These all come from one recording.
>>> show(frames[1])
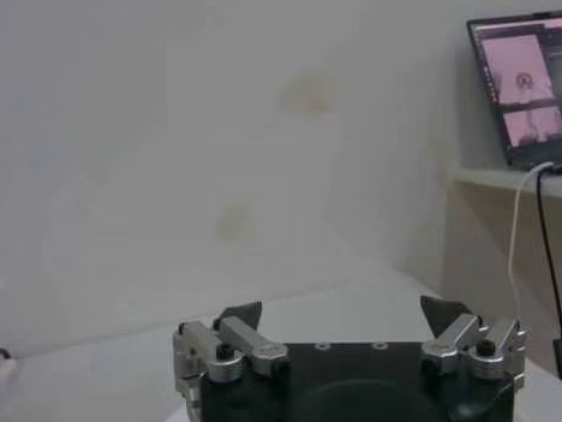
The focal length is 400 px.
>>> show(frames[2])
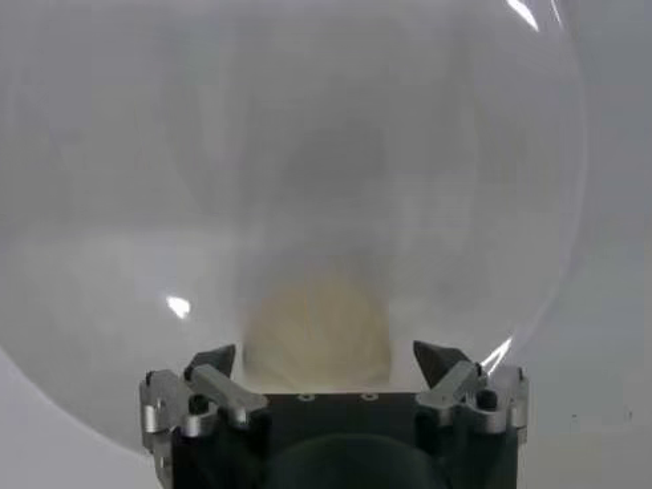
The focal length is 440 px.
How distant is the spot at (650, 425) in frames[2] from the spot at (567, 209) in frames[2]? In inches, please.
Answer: 7.1 in
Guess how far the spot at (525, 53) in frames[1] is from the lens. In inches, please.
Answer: 24.7 in
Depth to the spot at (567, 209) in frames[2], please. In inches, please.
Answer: 9.7 in
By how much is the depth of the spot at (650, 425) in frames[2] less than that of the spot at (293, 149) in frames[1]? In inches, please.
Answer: 13.3 in
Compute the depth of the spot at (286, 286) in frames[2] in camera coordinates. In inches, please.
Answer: 9.3 in
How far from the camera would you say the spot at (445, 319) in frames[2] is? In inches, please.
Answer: 9.9 in
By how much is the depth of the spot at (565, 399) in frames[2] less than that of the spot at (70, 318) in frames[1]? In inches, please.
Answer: 13.6 in
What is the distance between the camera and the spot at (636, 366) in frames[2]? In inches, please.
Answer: 11.7 in
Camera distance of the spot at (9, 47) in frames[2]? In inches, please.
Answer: 7.2 in
